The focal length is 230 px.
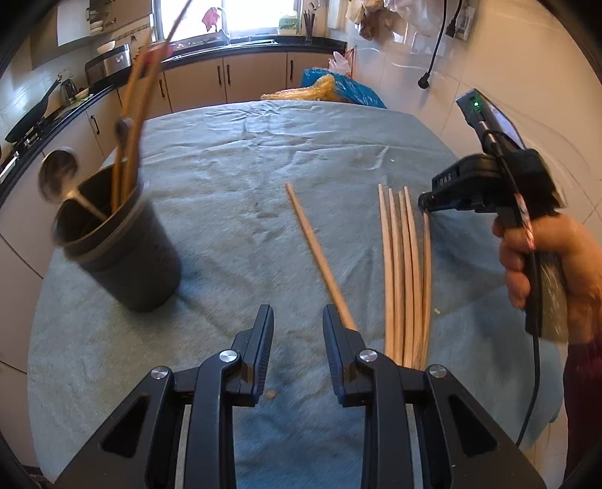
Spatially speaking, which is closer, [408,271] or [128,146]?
[128,146]

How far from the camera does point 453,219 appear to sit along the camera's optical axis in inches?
10.16

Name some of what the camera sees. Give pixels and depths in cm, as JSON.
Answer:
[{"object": "holder", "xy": [120, 248], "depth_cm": 10.9}]

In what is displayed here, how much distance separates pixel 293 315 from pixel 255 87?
1.411 m

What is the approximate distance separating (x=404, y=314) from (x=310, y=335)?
8.3 cm

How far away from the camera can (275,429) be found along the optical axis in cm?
12.5

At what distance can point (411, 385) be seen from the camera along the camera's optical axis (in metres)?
0.062

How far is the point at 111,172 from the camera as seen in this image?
0.417 ft

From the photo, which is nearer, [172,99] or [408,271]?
[408,271]

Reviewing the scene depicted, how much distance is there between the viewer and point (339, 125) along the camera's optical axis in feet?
1.238

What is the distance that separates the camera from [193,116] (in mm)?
387

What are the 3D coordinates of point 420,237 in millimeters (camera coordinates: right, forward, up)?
(135, 233, 16)

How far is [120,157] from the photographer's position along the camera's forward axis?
0.390ft

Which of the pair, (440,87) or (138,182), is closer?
(138,182)

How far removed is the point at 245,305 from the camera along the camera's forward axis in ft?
0.588

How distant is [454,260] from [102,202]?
0.347m

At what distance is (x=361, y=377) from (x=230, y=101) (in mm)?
1519

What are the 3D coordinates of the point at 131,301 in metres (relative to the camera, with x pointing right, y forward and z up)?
(-0.134, 0.147, -0.040)
